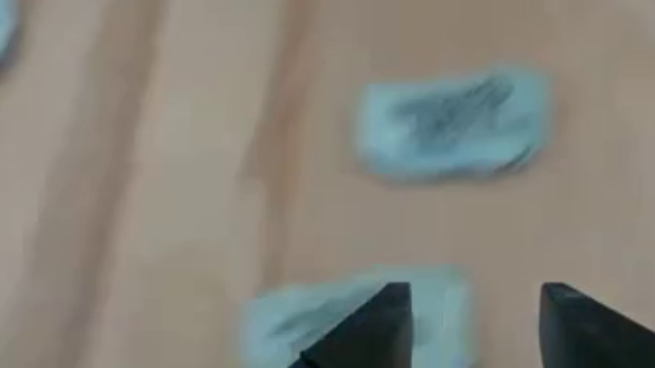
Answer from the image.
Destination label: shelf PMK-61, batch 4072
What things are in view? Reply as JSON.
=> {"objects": ["light blue flat piece with dark marks", "light blue flat piece near the gripper", "partial light blue item at the left edge", "black gripper fingers", "wooden surface"]}
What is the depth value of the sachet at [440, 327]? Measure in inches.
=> Approx. 5.8 inches.
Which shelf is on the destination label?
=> PMK-61
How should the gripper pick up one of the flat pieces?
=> Pinch it gently by opposite edges
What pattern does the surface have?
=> It has a wood grain with lighter and darker brown bands.
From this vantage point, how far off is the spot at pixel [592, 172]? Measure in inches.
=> Approx. 6.1 inches.
